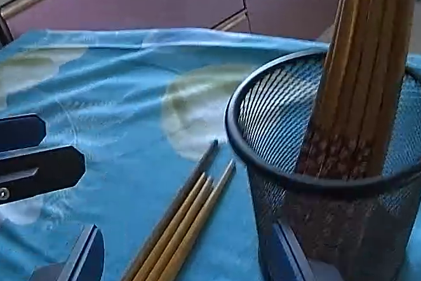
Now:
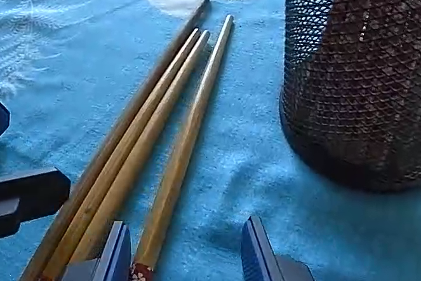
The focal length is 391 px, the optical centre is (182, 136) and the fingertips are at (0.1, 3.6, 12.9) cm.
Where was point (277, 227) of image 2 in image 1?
out of view
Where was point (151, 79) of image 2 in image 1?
[166, 218]
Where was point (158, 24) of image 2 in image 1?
[175, 166]
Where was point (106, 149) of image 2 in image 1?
[130, 273]
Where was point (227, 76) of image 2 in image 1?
[223, 216]
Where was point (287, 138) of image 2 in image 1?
[261, 269]
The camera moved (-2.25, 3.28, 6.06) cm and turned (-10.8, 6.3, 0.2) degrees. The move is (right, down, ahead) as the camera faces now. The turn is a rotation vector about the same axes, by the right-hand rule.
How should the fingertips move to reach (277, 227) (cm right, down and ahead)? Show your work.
In image 1: out of view, so can't triangulate
Depth by eye ≈ 12.9 cm
Right of the camera ≈ 3.3 cm
Down from the camera ≈ 3.1 cm
Offset = (right, down, depth) - fingertips = (3.3, 3.1, 12.9) - (0.1, 3.6, 12.9) = (3.2, -0.5, 0.0) cm
Is that point where the fingertips would close? maybe
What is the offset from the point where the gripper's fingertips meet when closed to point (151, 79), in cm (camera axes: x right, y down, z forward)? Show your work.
In image 1: (166, 218)
Lens distortion: small
Corrected for the turn = (166, 218) rotated by (10.8, -6.3, -0.2) degrees = (123, 144)
Parallax in y = 144 - 79 = 65 px
Pixels from centre = 144 - 136 = 8 px
Depth = (focal length * move down - pixels from centre * move ahead) / parallax = (391 * 3.28 - 8 * 6.06) / 65 = (1282.48 - 48.48) / 65 = 1234 / 65 = 19.0 cm
Right of the camera = (x - centre x) * depth / focal length = (151 - 182) * 19.0 / 391 = -1.5 cm
Down from the camera = (y - centre y) * depth / focal length = (79 - 136) * 19.0 / 391 = -2.8 cm
Offset = (right, down, depth) - fingertips = (-1.5, -2.8, 19.0) - (0.1, 3.6, 12.9) = (-1.6, -6.4, 6.1) cm
Is that point where the fingertips would close? no
